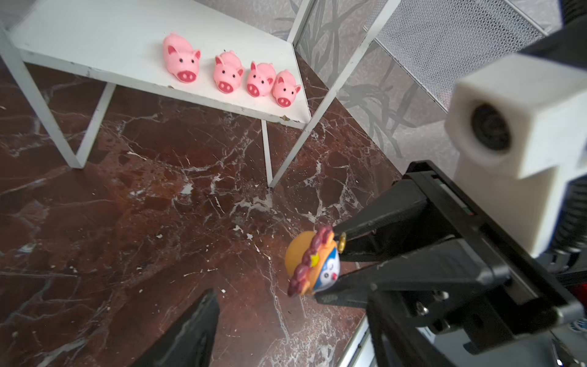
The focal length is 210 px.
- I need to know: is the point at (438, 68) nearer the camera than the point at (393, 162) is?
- yes
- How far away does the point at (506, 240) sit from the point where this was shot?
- approx. 11cm
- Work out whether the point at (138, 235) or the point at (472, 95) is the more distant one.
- the point at (138, 235)
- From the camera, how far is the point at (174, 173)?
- approx. 34cm
